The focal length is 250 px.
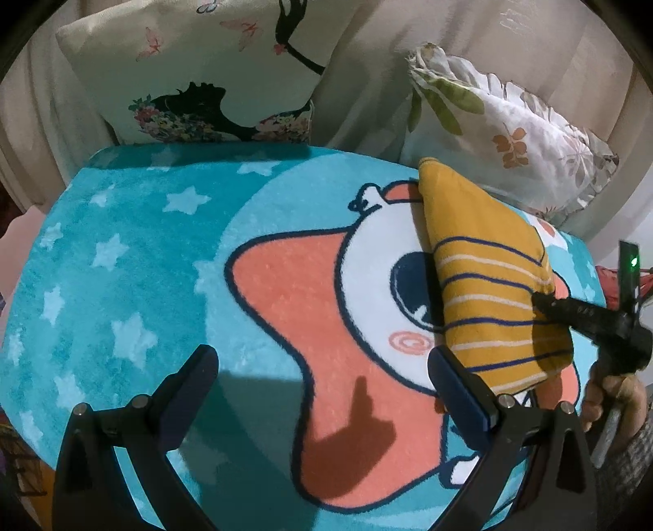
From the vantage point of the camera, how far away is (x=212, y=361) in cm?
10.1

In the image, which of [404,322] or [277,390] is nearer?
[277,390]

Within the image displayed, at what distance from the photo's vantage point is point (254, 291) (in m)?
0.221

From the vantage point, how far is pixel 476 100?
223 millimetres

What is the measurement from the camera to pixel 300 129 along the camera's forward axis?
0.324m

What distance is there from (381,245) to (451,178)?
0.463 ft

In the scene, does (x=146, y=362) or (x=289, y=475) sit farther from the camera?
(x=146, y=362)

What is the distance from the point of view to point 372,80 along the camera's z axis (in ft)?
0.890

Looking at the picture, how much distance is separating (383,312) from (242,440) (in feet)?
0.550

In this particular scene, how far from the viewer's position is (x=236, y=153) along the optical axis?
0.306m

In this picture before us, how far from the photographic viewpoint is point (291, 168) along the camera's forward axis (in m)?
0.308

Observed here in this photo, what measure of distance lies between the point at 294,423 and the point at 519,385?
0.210 metres

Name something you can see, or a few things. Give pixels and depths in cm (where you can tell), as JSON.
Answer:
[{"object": "mustard-yellow garment", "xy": [490, 282], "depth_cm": 20.0}, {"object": "white leaf-print pillow", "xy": [510, 123], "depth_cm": 23.1}, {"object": "cream pillow", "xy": [204, 70]}, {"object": "teal cartoon blanket", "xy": [135, 262], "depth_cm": 21.2}]

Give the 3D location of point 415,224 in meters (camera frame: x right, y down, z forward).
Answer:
(0.112, -0.060, 0.287)

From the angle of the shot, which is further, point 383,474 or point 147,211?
point 147,211

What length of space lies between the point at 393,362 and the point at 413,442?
78 millimetres

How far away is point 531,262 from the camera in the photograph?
233 mm

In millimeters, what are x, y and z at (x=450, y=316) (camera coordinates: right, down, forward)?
(114, 38, 202)
